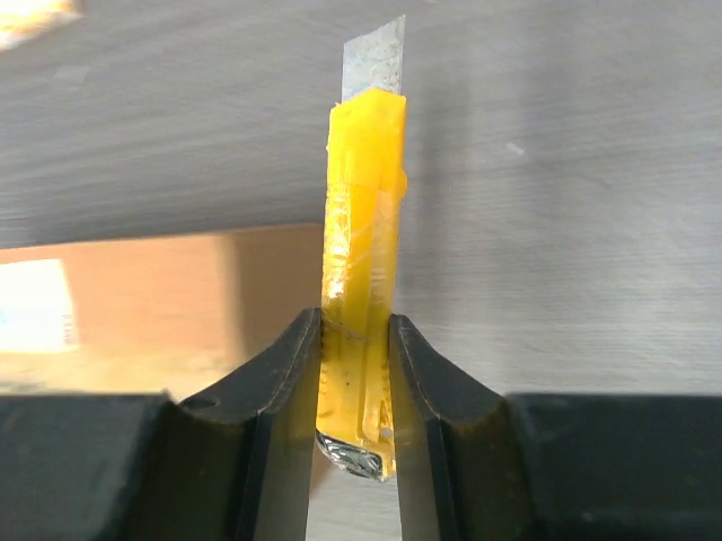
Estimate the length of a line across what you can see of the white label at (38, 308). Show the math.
Actual size ≈ 4.7 cm
Opposite edges: (38, 260), (38, 351)
Apparent size = 351 − 260 = 91 px
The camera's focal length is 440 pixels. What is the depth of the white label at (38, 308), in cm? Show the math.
Depth = focal length × actual size / apparent size = 440 × 4.7 / 91 = 22.7 cm
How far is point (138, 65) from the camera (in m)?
0.294
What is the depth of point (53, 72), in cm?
32.1
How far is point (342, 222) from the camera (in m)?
0.137
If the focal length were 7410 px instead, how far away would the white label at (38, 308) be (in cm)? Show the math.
Depth = focal length × actual size / apparent size = 7410 × 4.7 / 91 = 382.7 cm
